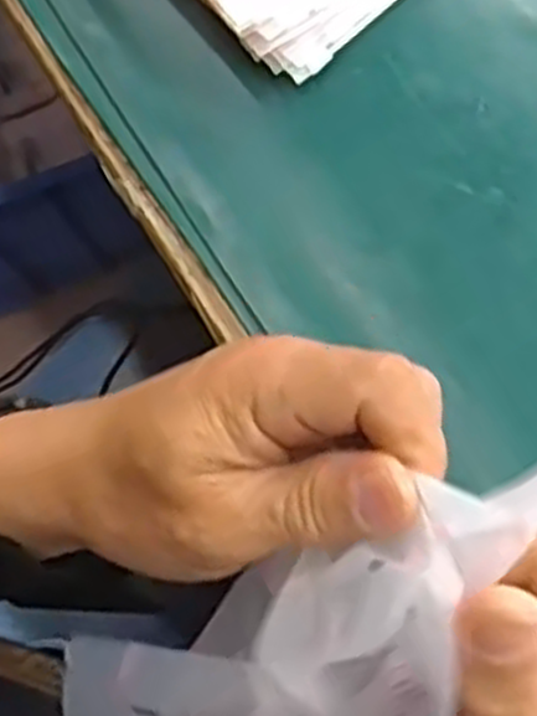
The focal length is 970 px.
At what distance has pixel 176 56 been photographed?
42.8cm

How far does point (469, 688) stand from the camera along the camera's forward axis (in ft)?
0.80

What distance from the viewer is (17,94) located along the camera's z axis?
4.014ft

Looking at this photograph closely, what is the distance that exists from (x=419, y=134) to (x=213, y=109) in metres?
0.09

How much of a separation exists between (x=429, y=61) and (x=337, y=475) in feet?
0.75

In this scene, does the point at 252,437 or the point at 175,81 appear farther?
the point at 175,81

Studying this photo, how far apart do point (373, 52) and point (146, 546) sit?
0.797 feet

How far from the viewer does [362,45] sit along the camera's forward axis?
0.42 m

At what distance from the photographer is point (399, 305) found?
0.40 m

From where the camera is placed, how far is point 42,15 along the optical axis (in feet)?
1.44

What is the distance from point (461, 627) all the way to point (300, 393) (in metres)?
0.07

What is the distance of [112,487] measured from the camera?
11.36 inches

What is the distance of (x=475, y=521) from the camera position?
0.26 meters

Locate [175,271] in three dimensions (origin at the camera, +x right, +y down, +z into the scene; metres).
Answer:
(-0.038, -0.037, 0.417)

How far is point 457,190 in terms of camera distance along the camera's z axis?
0.41 metres

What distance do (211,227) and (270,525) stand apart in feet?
0.57

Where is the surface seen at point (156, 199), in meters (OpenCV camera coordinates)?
(-0.047, -0.069, 0.421)

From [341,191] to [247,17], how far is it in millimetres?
82

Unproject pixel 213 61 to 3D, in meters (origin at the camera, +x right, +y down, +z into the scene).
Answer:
(-0.024, -0.131, 0.426)
